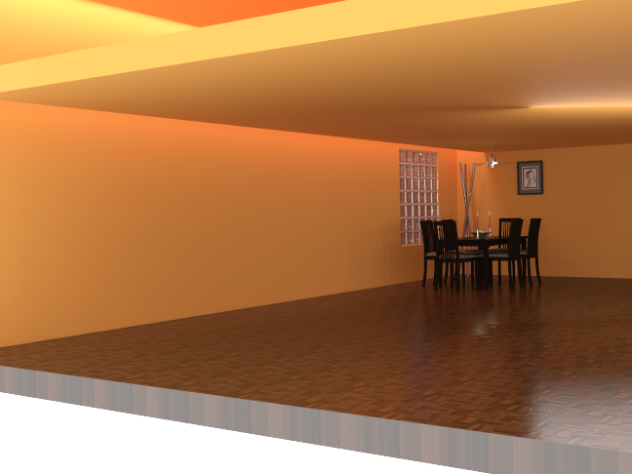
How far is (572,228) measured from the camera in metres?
11.4

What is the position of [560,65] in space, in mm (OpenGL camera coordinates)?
(1366, 957, -4805)

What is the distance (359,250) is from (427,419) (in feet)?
21.1

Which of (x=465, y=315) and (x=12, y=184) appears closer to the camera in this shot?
(x=12, y=184)

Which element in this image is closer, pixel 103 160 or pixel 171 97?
pixel 171 97

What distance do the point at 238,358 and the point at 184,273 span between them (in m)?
2.39

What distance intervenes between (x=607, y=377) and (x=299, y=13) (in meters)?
2.52

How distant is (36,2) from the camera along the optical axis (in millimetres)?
6481

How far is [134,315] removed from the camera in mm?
7297

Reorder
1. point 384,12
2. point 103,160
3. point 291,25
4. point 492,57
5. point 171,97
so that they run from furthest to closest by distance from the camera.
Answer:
point 103,160 → point 171,97 → point 492,57 → point 291,25 → point 384,12

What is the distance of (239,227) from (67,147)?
215cm

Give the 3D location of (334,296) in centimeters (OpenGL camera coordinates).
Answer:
(20, -65, -954)

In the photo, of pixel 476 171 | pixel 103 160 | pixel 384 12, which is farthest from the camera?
pixel 476 171

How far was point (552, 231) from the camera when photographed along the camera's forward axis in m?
11.6

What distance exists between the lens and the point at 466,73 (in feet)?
16.5

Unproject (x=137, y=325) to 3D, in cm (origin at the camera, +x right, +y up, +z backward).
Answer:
(-151, -74, -733)

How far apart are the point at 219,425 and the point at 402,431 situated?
1067mm

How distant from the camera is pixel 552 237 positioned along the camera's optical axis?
38.0 feet

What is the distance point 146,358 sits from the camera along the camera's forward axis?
563cm

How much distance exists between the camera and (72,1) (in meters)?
6.76

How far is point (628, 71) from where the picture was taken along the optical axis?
5065mm

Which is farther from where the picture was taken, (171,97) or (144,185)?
(144,185)

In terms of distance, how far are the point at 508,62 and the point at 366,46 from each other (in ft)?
3.20
